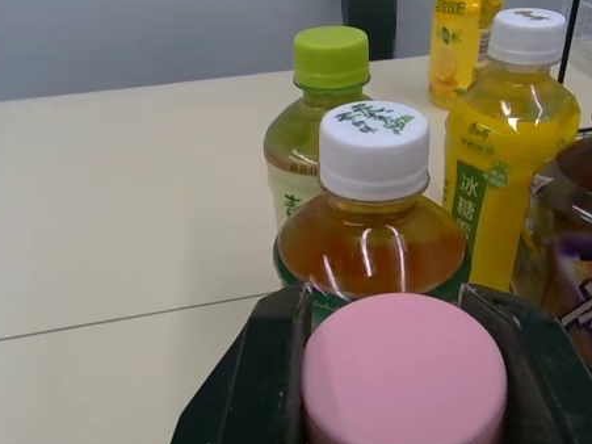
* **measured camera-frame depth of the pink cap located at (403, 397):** 69 mm.
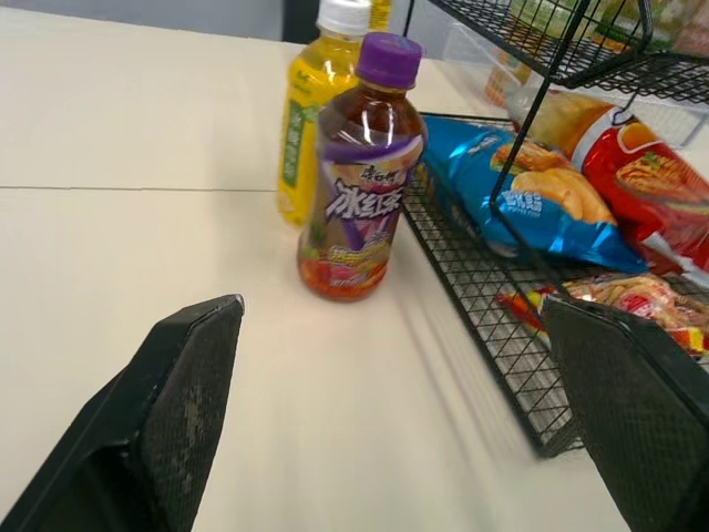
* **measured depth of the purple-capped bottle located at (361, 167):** 218 mm.
